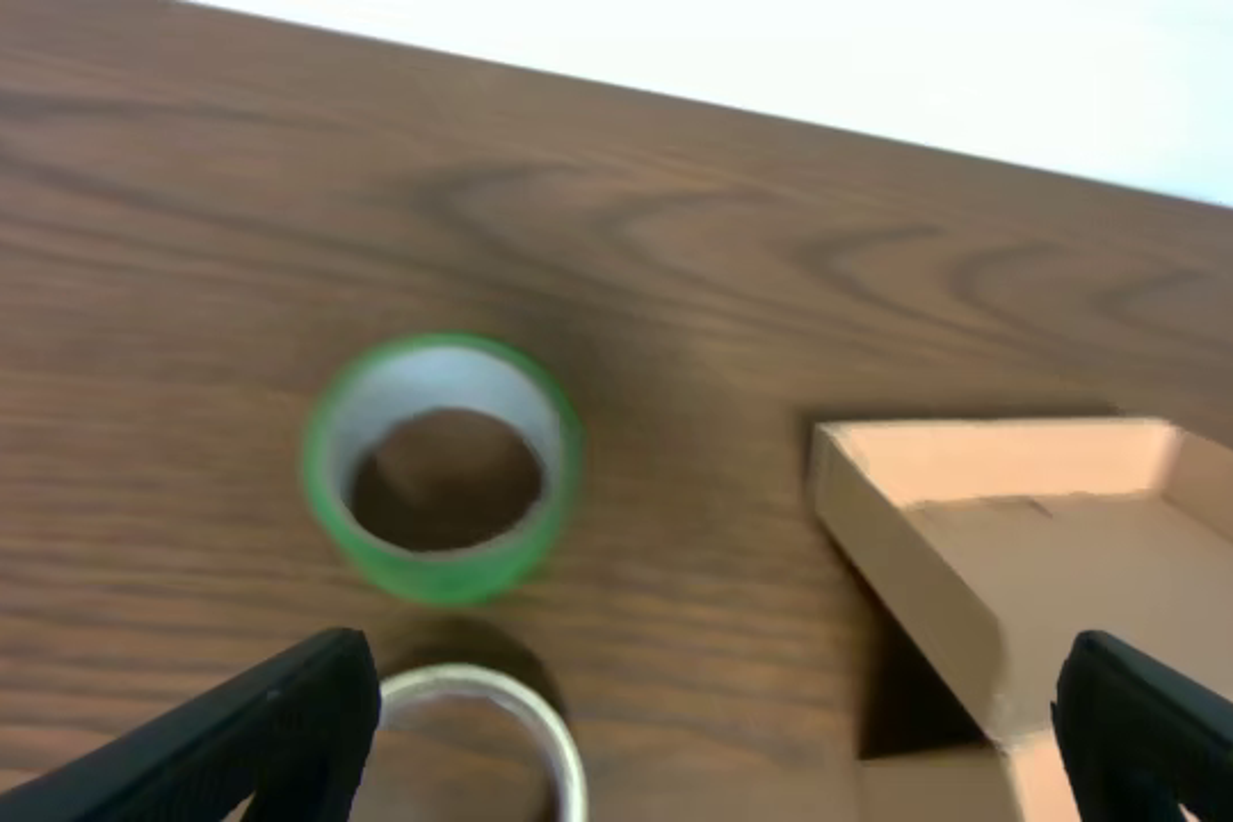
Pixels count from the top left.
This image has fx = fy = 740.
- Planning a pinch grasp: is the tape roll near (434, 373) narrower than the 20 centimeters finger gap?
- Yes
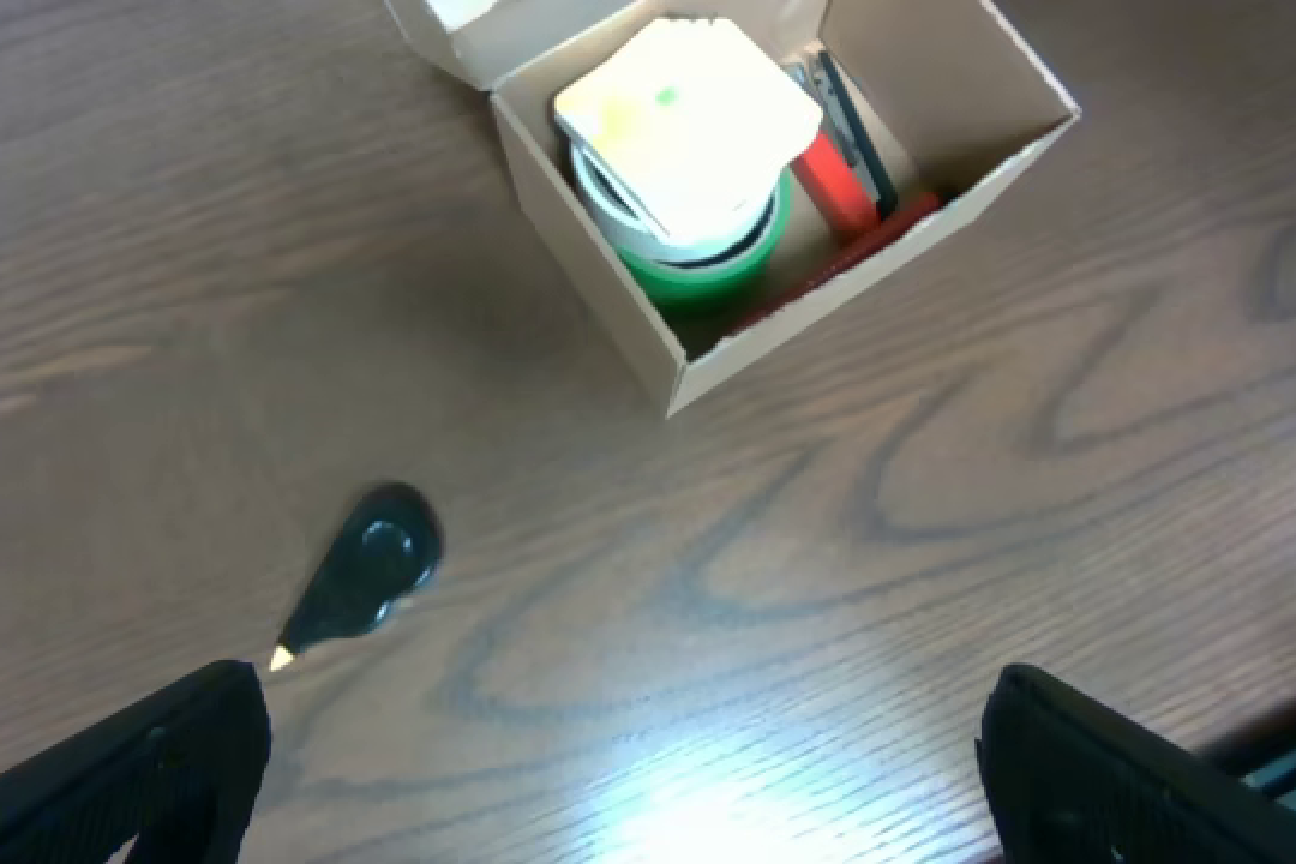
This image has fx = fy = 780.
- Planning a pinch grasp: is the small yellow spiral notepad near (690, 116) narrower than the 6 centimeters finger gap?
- No
